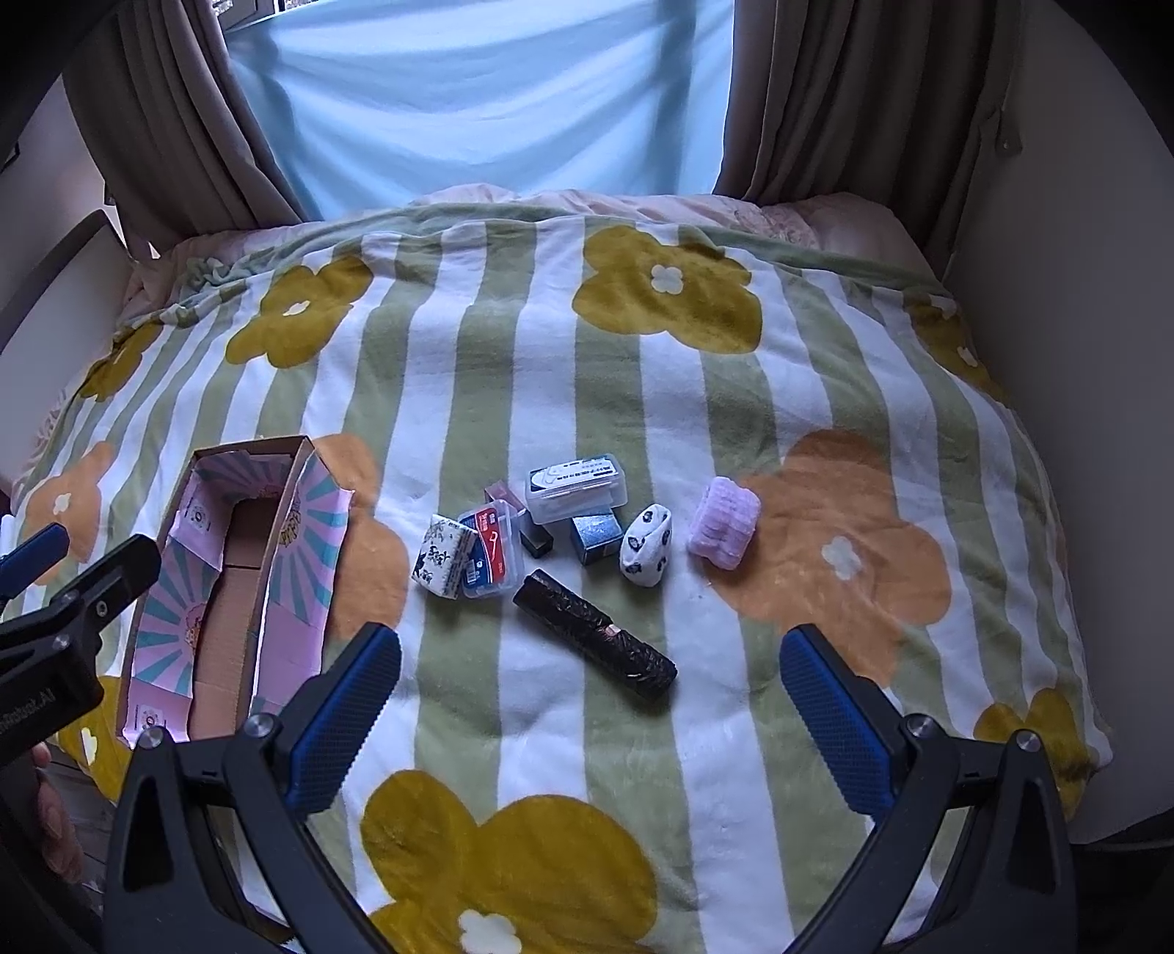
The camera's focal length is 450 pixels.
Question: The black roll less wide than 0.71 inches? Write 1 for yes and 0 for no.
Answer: 0

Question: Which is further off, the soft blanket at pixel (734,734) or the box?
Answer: box

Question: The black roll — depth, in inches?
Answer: 13.8

